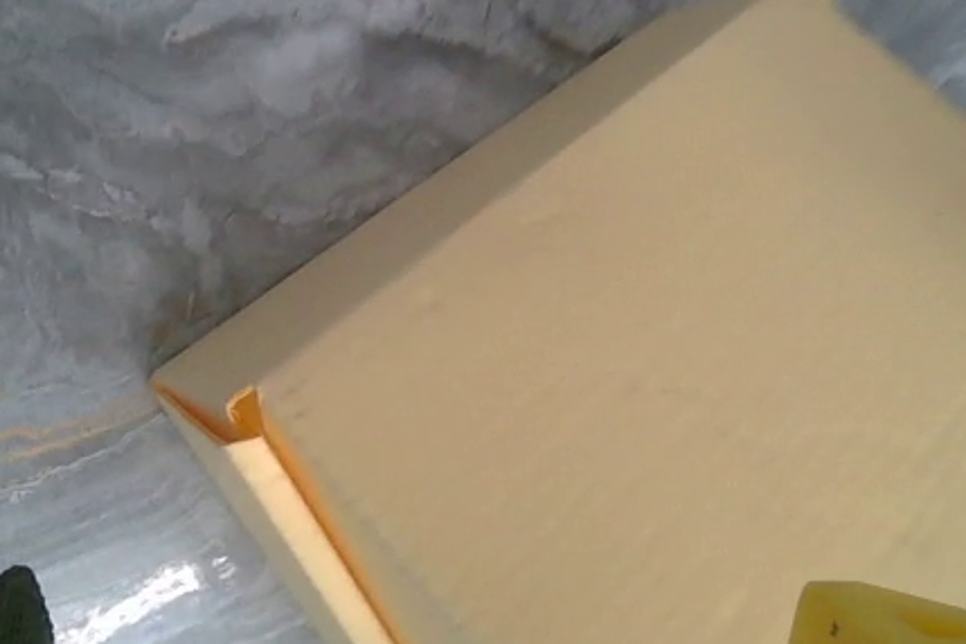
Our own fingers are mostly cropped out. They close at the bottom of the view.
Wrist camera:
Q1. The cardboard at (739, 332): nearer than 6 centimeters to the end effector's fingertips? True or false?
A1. false

